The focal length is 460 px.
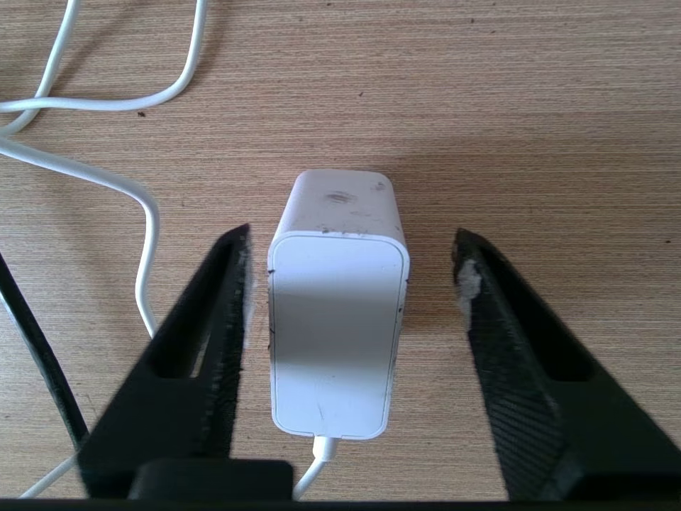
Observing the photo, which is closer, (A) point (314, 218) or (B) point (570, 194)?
(A) point (314, 218)

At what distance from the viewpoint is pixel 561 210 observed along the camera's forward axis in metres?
0.151

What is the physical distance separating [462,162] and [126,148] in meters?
0.108

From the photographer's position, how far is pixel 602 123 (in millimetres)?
149

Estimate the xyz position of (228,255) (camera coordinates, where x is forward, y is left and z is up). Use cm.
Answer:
(11.5, 2.8, 0.0)

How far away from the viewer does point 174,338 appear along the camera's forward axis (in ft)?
0.290

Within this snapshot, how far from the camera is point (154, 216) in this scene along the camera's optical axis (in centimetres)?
14.5

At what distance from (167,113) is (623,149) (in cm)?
14.5

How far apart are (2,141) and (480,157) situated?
14.8 centimetres

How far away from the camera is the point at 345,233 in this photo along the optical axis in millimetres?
91

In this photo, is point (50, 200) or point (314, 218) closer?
point (314, 218)

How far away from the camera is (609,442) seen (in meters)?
0.073

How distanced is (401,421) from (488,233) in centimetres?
6.9

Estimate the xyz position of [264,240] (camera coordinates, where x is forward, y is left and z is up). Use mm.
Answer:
(149, 25, 5)

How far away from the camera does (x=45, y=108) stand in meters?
0.143

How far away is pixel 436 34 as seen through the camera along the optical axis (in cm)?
14.5

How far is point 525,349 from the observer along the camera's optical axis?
0.296 ft

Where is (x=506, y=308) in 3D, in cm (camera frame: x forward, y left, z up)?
(10.1, -3.5, -1.1)

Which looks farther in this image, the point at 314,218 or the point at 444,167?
the point at 444,167

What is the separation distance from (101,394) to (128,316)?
0.106 feet

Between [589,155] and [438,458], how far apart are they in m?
0.111
